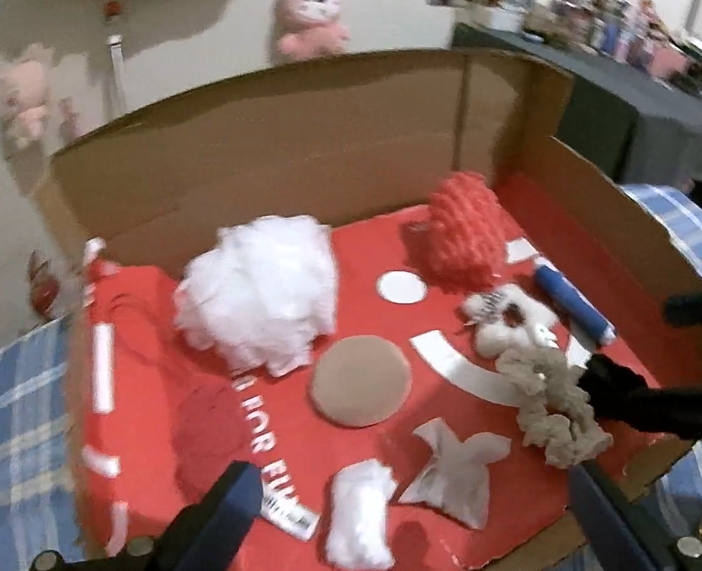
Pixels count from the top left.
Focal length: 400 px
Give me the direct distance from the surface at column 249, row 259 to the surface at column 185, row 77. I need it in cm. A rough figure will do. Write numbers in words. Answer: Ninety-four centimetres.
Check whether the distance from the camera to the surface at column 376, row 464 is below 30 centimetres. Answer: Yes.
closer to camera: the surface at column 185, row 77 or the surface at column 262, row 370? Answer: The surface at column 262, row 370.
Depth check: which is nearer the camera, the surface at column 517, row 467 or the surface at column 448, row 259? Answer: The surface at column 517, row 467.
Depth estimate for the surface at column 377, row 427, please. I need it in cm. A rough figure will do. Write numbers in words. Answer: Twenty centimetres.
